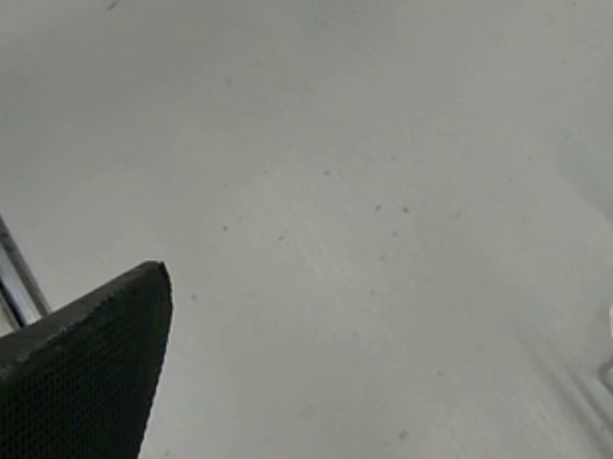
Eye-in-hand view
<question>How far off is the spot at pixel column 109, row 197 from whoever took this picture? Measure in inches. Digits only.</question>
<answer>17.9</answer>
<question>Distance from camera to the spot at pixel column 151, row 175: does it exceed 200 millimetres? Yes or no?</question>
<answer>yes</answer>
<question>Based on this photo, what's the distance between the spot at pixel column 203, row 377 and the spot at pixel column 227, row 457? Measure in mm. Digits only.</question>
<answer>41</answer>
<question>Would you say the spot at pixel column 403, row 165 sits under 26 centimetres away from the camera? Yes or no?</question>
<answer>no</answer>
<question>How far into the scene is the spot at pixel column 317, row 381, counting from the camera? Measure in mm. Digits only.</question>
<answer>408</answer>
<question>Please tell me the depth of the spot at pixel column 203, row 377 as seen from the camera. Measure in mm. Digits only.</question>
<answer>412</answer>
